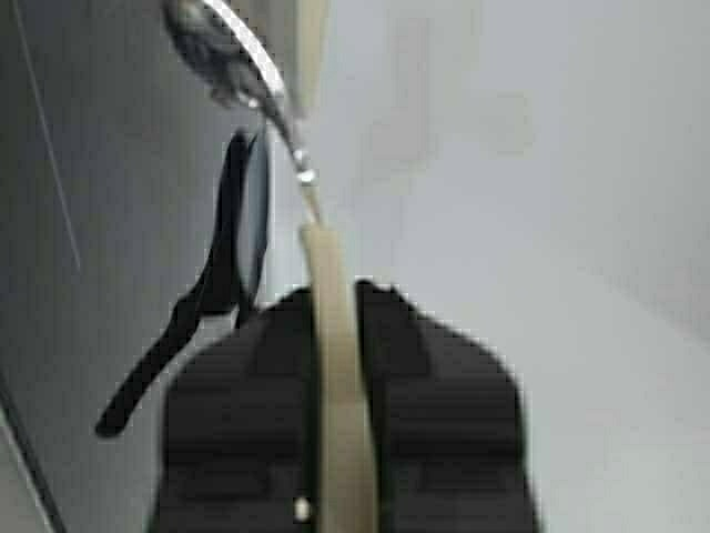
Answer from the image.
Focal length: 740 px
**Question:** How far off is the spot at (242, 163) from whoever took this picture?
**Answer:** 72.8 centimeters

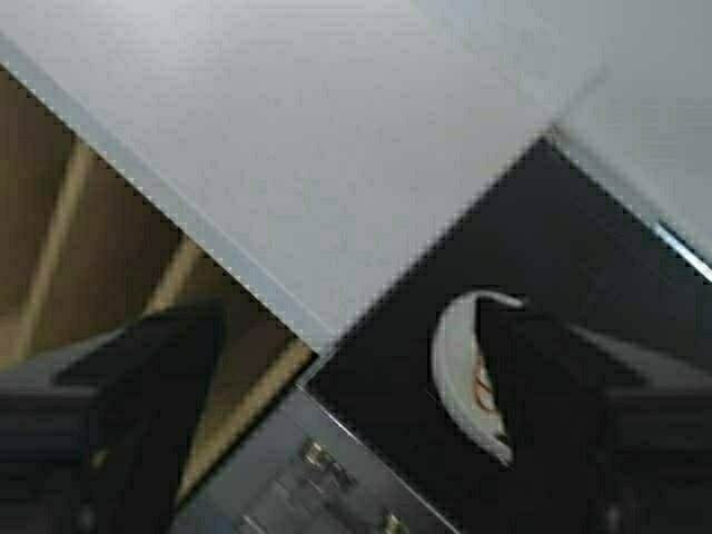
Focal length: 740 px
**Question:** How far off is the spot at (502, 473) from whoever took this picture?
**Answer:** 58.5 centimeters

